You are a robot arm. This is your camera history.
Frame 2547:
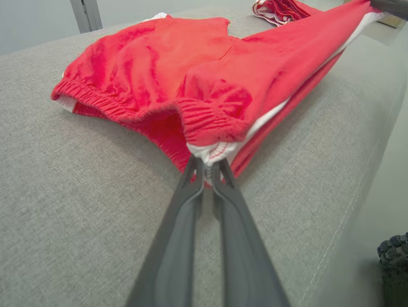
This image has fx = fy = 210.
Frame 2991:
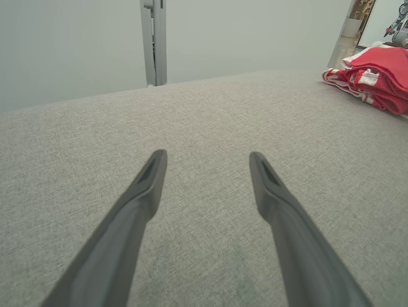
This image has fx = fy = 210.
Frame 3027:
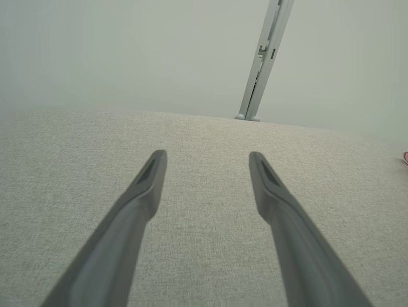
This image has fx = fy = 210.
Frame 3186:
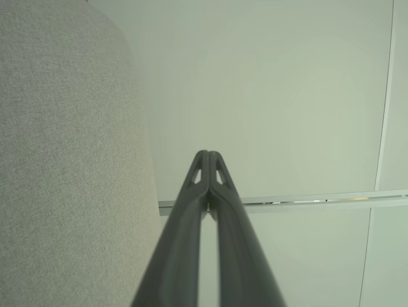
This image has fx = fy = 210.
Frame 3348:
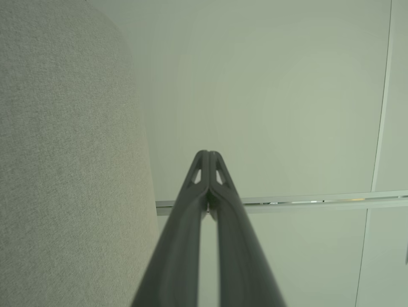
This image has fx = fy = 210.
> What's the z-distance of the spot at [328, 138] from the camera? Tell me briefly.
34.8 inches.
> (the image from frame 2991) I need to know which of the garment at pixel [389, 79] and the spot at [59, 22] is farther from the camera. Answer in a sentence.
The more distant is the spot at [59, 22].
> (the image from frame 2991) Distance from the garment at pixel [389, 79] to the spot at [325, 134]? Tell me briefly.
Best guess: 7.0 inches.
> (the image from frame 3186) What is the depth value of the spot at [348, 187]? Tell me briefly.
Around 36.7 inches.
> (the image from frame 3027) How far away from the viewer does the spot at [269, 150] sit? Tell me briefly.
14.6 inches from the camera.
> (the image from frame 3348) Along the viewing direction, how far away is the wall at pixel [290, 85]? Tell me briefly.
Close to 32.7 inches.
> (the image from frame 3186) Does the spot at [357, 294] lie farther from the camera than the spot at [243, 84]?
yes
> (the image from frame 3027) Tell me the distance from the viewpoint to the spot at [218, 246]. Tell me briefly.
8.3 inches or so.
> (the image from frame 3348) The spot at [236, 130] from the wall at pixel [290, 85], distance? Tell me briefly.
About 11.1 inches.
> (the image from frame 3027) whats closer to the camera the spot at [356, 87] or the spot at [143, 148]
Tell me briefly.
Looks like the spot at [143, 148].
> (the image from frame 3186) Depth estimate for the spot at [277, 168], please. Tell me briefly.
Maybe 36.1 inches.
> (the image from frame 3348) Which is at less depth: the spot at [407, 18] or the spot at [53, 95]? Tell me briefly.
the spot at [53, 95]
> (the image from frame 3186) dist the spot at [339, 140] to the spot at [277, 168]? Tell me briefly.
Around 11.3 inches.
